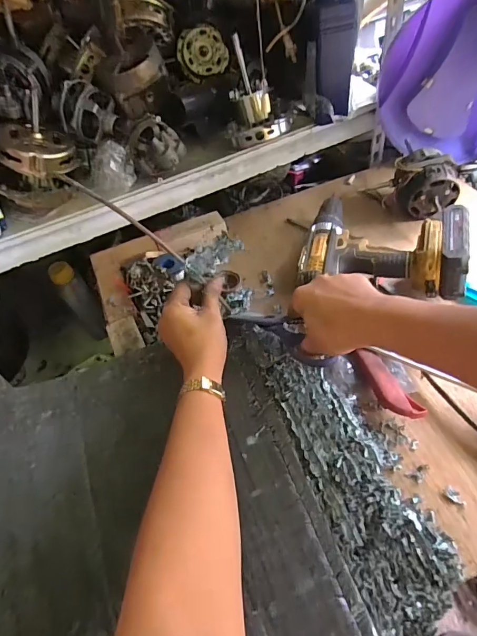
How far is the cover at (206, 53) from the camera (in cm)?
69.9
